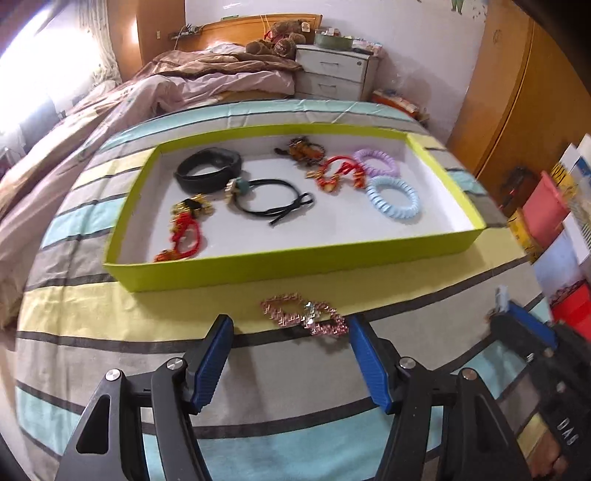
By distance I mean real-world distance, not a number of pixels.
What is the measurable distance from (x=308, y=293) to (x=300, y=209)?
0.069m

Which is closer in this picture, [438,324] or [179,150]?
[438,324]

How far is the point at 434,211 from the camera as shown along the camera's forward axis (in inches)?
7.36

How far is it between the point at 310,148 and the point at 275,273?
133mm

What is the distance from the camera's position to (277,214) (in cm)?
16.6

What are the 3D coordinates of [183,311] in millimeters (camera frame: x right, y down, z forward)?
(-68, 32, 126)

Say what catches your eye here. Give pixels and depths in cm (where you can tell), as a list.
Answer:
- black band (208, 170)
- striped cover (110, 355): 10.3 cm
- rumpled duvet (154, 96): 48.2 cm
- lime-green tray (296, 267): 13.1 cm

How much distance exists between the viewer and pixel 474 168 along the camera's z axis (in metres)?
0.655

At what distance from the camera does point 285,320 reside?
4.96 inches

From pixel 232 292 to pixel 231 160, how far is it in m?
0.120

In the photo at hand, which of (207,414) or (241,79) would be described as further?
(241,79)

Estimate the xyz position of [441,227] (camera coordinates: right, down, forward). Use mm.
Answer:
(137, -29, 175)

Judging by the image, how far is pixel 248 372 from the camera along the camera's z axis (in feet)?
0.364

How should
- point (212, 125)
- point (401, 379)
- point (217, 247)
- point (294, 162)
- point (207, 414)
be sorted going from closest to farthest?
point (401, 379) → point (207, 414) → point (217, 247) → point (294, 162) → point (212, 125)

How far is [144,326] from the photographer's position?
0.117 metres

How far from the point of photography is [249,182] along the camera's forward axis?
17.4cm

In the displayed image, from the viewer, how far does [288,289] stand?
0.455ft

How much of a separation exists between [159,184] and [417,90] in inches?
64.50
